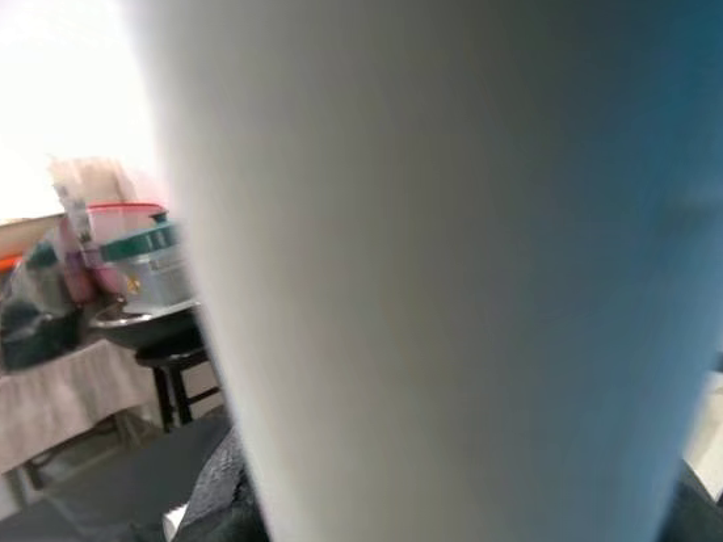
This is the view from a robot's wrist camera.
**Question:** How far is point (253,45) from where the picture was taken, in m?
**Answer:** 0.059

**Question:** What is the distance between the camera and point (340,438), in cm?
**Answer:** 6.7

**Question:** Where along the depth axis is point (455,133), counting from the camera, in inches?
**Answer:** 2.0

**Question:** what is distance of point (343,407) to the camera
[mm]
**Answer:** 65

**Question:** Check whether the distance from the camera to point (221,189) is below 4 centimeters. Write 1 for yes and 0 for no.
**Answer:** 0

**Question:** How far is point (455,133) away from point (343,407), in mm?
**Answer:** 35

